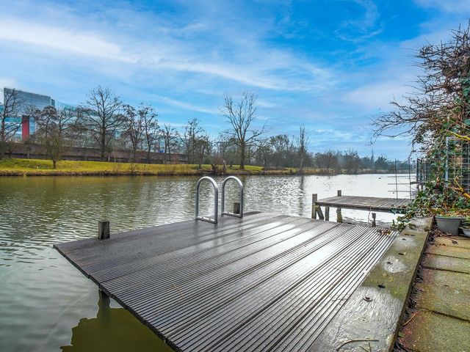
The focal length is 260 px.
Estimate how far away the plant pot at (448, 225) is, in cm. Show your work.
Edges: (435, 222), (461, 222)
Physical size ≈ 35.8 cm
Size in pixels = 461 − 435 = 26 px
Depth = focal length × physical size ÷ size in pixels = 260 × 35.8 ÷ 26 = 358.0 cm
